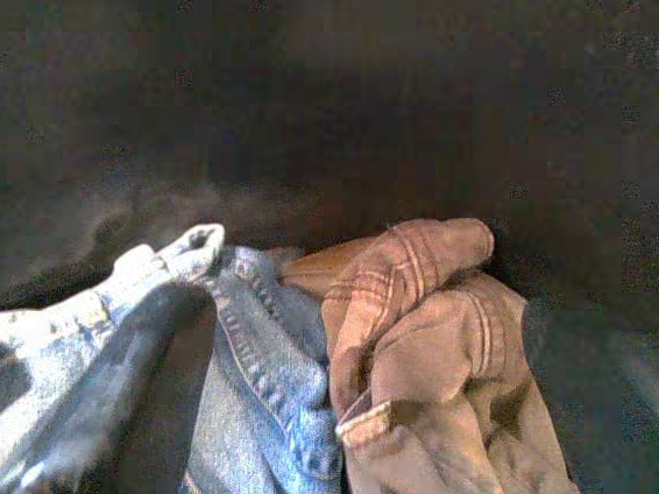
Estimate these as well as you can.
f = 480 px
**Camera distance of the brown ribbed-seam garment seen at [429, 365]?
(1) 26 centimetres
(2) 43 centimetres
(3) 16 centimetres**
(3) 16 centimetres

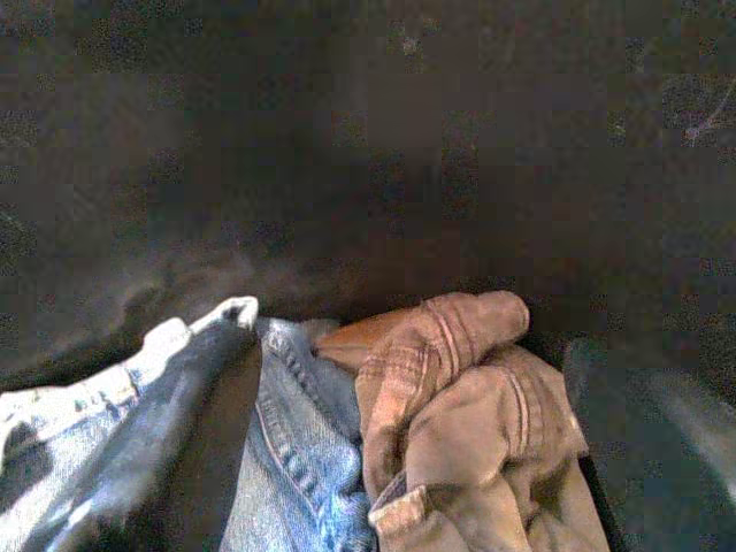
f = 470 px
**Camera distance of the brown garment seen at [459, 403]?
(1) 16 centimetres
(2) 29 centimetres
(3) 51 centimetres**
(1) 16 centimetres

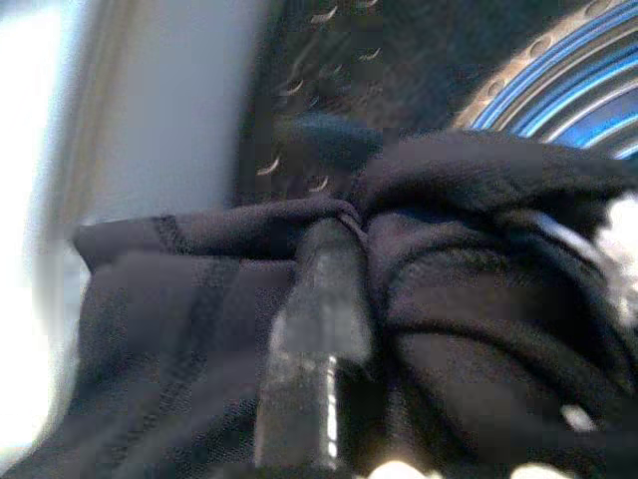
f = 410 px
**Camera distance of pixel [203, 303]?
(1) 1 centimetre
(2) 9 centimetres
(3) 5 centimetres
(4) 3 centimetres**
(2) 9 centimetres

